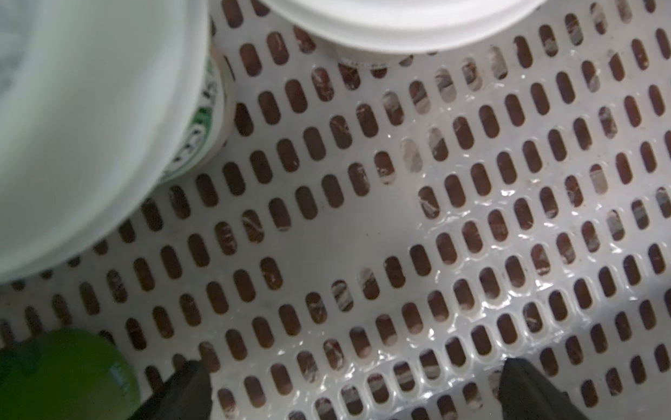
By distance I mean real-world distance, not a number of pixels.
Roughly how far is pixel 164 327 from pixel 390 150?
9.4cm

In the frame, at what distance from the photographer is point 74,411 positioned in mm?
106

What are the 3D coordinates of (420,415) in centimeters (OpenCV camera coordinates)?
(3.0, 6.5, 13.1)

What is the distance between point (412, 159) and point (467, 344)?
0.205ft

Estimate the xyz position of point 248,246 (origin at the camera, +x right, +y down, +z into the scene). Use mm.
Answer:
(-28, 11, 124)

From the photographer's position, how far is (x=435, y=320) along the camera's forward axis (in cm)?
12.7

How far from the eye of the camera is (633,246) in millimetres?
123

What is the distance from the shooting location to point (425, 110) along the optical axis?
0.12 metres

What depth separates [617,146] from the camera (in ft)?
0.39

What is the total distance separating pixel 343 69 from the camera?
117 millimetres

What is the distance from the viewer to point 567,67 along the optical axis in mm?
117

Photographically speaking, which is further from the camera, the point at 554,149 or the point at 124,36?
the point at 554,149

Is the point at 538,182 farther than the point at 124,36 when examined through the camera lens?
Yes

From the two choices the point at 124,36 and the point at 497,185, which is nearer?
the point at 124,36

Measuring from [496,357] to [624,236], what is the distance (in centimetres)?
6.0

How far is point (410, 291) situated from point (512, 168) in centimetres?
5.3

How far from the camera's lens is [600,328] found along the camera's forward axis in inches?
5.01

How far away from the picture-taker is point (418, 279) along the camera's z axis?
0.13 metres

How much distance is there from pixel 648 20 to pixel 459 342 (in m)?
0.12

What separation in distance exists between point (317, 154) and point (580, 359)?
0.11 meters

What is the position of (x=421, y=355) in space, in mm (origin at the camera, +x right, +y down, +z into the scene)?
(30, 46, 129)
